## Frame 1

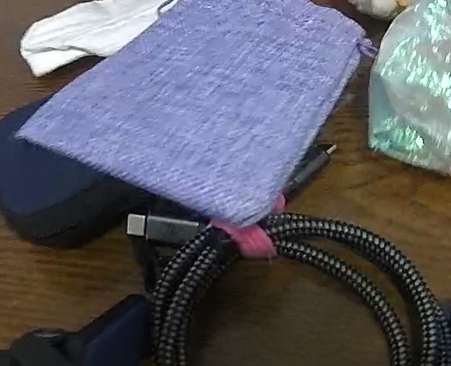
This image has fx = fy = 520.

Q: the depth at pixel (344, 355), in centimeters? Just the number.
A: 14.9
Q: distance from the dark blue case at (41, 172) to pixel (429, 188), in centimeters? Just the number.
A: 14.2
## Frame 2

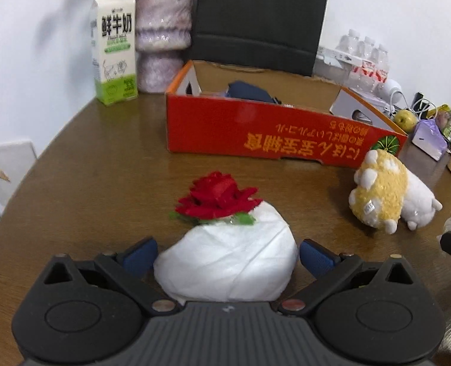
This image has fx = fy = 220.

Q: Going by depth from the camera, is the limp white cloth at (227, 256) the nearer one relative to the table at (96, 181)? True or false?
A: true
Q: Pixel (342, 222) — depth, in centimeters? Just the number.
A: 19.3
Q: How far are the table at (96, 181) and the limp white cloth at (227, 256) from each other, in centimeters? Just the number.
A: 15.6
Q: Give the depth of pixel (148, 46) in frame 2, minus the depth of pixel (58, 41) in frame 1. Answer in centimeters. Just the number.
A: 8.0
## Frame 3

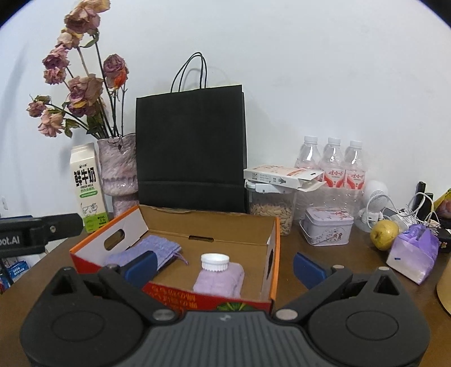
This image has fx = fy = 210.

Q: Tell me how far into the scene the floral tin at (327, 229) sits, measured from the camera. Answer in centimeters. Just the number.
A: 40.4
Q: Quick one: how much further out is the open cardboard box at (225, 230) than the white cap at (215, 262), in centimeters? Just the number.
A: 15.8
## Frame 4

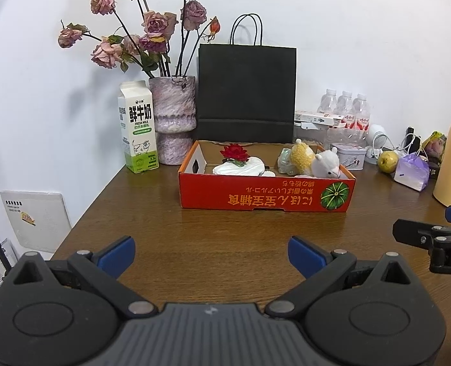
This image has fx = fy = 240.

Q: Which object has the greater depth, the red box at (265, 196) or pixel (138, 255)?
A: red box at (265, 196)
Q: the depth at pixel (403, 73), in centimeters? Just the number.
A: 64.4
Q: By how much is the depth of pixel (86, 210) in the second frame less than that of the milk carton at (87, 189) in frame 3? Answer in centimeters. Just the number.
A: 27.9
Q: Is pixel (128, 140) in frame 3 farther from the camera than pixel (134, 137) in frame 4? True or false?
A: false
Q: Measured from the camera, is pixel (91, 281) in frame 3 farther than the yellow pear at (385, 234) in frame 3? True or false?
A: false
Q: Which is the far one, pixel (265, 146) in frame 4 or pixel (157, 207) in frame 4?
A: pixel (265, 146) in frame 4
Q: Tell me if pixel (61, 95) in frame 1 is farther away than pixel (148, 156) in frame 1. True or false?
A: true
